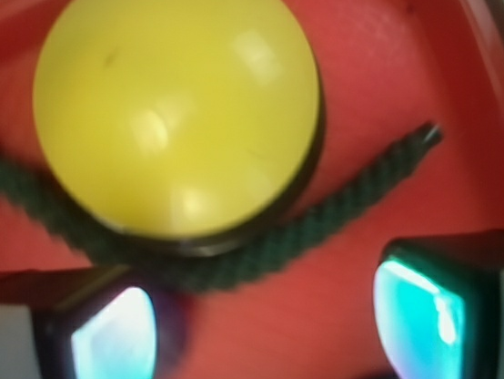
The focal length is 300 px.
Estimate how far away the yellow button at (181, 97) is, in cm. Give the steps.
Physical span ≈ 6.7 cm
Edges: (34, 97), (318, 97)
Span in the image = 318 - 34 = 284 px
Distance from the camera = focal length · physical span / span in the image = 300 · 6.7 / 284 = 7.1 cm
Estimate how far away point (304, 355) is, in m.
0.104
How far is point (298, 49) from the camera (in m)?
0.072
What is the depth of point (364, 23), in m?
0.109
